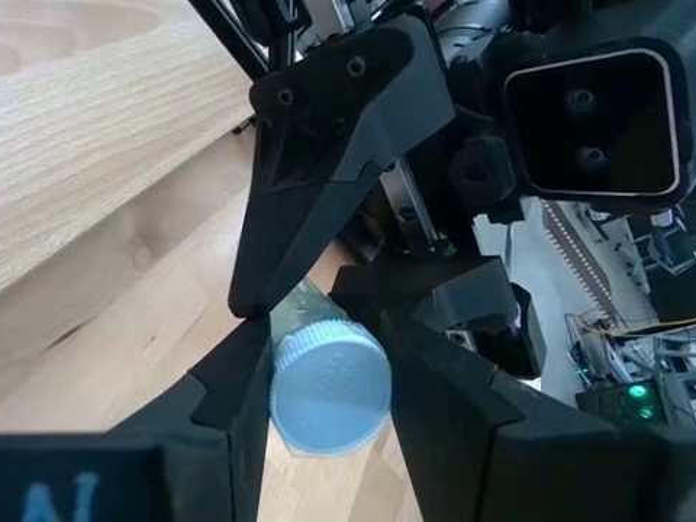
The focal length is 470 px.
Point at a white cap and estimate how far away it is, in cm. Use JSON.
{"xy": [332, 377], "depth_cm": 9.2}
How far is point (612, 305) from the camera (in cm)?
418.7
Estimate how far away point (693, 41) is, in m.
0.12
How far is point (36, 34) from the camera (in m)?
0.28
